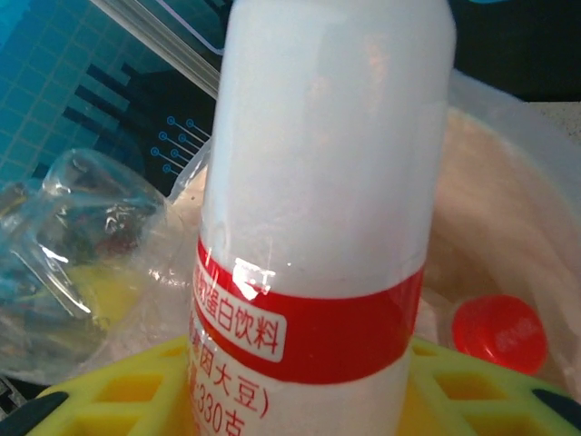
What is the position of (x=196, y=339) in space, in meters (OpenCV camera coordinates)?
(-0.017, 0.021, 0.063)

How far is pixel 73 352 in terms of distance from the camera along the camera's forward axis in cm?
18.6

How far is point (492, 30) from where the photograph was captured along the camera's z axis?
14.23 inches

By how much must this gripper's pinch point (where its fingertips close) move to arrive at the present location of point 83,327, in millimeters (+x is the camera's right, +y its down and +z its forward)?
(-114, 23, 98)

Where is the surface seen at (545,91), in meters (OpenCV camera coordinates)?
(0.288, -0.148, 0.400)

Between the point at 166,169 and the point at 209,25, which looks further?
the point at 166,169

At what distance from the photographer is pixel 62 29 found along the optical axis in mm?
583

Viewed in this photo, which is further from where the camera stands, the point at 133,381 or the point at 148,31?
the point at 148,31

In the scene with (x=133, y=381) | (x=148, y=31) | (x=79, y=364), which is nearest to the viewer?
(x=133, y=381)

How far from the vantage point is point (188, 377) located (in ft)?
0.226

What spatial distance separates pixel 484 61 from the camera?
1.322 feet

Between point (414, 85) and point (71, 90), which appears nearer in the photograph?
point (414, 85)

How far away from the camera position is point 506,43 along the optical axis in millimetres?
368

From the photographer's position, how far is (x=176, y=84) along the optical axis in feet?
2.390

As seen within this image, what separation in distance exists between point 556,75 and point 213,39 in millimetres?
519

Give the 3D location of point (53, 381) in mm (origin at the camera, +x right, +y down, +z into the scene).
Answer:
(-125, 84, 183)

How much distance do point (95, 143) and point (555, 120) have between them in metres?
0.710

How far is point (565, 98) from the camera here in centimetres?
39.6

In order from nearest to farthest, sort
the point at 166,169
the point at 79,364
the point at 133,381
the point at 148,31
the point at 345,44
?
the point at 345,44
the point at 133,381
the point at 79,364
the point at 148,31
the point at 166,169

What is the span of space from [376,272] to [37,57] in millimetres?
723

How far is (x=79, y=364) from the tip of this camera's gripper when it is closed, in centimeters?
15.2

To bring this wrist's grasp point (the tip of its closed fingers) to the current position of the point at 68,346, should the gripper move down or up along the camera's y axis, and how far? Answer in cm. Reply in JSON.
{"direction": "down", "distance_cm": 3.1}

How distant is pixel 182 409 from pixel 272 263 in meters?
0.035

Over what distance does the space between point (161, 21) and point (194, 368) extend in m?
0.738

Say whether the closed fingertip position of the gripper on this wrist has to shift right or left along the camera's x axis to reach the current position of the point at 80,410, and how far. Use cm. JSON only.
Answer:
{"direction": "left", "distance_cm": 3.6}

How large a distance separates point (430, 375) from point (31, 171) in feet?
2.359

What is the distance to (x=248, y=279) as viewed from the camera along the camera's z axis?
0.056m
